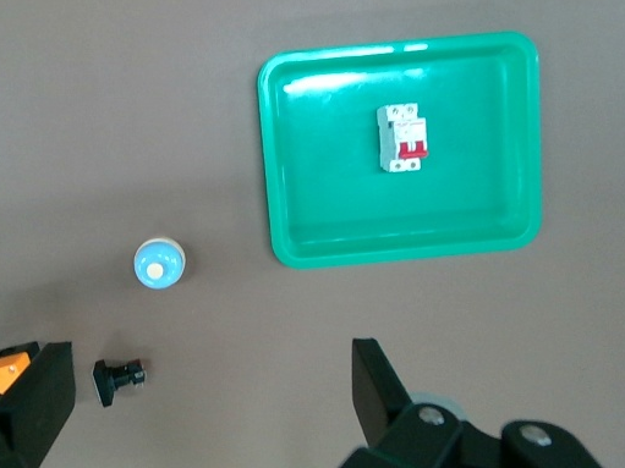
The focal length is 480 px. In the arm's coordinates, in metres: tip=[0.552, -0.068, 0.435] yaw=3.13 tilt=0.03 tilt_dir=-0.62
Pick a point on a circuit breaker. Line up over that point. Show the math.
Circuit breaker: at (403, 136)
Going straight down, the gripper lands at: (239, 188)
Offset right in the image ≈ 0.184 m
Offset up in the image ≈ 0.065 m
Image right, in the arm's axes = (cos(yaw), sin(yaw)) = (cos(3.13), sin(3.13)) = (-1.000, 0.012)
Image up, in the arm's axes = (-sin(yaw), cos(yaw)) = (-0.012, -1.000)
Move = offset right × image right + offset up × image up = 0.184 × (-1.000, 0.012) + 0.065 × (-0.012, -1.000) = (-0.185, -0.063) m
New position = tip + move = (0.552, -0.068) + (-0.185, -0.063) = (0.367, -0.131) m
Distance to move = √((-0.185)² + (-0.063)²) = 0.195 m
Lined up to begin with (within 0.02 m)? 0.195 ≥ 0.02, so no
